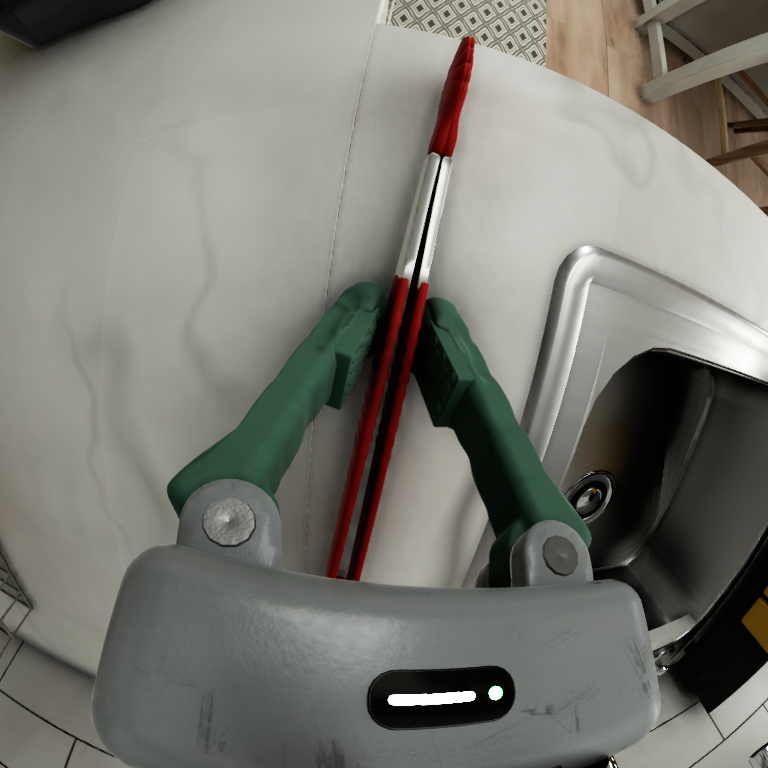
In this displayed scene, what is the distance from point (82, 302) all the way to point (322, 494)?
15.2 cm

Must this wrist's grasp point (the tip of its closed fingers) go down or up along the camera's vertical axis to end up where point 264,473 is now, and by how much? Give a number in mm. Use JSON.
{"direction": "down", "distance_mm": 40}

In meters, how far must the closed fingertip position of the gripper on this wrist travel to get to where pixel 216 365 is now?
0.079

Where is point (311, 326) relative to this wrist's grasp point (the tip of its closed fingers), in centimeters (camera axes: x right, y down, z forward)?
(-3.4, 0.0, 0.8)

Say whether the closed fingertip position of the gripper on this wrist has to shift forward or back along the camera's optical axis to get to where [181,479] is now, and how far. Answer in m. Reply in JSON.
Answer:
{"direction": "back", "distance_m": 0.075}

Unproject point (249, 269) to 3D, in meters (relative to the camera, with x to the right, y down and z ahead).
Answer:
(-0.054, -0.046, 0.133)

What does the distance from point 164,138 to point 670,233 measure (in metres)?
0.249

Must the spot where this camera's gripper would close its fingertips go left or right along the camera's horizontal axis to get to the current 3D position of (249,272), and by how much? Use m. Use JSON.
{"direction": "left", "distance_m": 0.058}

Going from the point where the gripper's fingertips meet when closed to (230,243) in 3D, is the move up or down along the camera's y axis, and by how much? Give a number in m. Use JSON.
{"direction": "up", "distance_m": 0.034}

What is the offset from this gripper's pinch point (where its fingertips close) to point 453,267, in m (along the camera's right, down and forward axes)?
(0.023, -0.024, 0.005)

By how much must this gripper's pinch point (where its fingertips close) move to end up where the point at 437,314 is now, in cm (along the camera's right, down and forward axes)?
(1.3, 0.0, -1.6)

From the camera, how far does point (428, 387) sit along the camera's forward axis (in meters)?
0.117

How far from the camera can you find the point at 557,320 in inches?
5.70

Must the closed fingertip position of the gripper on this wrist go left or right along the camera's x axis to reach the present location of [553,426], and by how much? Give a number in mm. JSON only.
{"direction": "right", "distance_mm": 78}

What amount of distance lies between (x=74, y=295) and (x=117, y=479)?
0.331ft

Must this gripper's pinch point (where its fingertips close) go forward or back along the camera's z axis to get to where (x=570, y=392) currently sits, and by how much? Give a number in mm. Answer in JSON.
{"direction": "forward", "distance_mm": 24}

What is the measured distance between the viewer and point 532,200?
131 millimetres

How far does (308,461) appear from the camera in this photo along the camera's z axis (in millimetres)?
161

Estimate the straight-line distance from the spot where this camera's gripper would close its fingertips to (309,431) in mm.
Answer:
62

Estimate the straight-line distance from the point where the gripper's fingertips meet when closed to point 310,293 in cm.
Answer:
3.6
